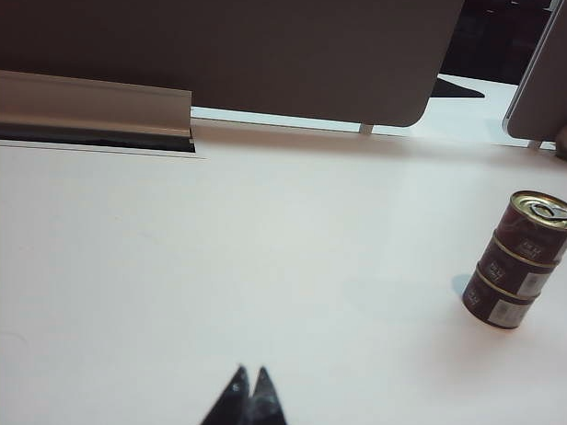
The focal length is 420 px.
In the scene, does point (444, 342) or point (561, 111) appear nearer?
point (444, 342)

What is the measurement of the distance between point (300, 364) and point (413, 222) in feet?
0.89

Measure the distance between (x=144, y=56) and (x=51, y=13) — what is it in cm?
12.0

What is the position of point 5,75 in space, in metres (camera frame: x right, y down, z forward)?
(-0.354, -0.174, 0.542)

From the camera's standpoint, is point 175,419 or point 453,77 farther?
point 453,77

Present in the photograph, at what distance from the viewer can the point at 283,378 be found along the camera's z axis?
10.84 inches

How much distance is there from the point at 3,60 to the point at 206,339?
50.2 cm

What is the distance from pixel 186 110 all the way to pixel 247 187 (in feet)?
0.63

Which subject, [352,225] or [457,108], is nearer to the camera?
[352,225]

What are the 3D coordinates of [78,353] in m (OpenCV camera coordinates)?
(-0.129, 0.089, 0.266)

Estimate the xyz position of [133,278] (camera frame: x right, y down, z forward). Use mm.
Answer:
(-118, 52, 334)

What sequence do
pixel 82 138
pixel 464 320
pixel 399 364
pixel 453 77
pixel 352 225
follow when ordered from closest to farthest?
pixel 399 364 → pixel 464 320 → pixel 352 225 → pixel 82 138 → pixel 453 77

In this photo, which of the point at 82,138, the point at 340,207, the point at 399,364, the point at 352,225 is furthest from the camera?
the point at 82,138

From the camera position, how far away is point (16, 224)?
36.8 cm

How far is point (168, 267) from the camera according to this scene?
13.88 inches

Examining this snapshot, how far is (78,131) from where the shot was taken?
0.56m

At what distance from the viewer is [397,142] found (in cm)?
75.8

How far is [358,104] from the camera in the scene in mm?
717

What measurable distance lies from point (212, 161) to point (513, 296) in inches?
14.83

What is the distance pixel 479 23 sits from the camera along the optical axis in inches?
89.41

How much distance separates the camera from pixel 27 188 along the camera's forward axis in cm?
42.1

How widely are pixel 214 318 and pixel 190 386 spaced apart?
0.06 meters

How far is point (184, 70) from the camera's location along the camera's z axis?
62.0cm
